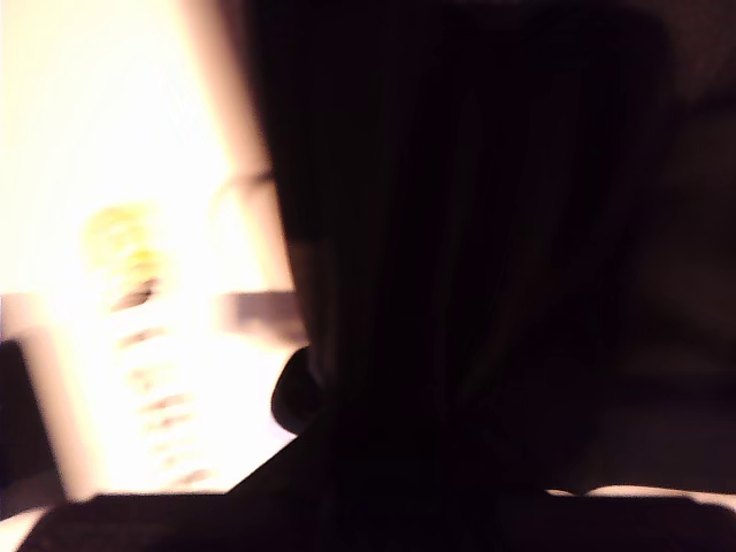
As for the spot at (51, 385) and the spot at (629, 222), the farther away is the spot at (51, 385).
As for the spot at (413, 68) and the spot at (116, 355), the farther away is the spot at (116, 355).
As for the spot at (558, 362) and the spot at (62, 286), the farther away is the spot at (62, 286).
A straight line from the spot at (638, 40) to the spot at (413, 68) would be 3.4 inches long.
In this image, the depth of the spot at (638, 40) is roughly 7.8 inches.
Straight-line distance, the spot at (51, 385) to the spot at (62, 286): 2.0 inches.
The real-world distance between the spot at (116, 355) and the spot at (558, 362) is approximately 8.0 inches.
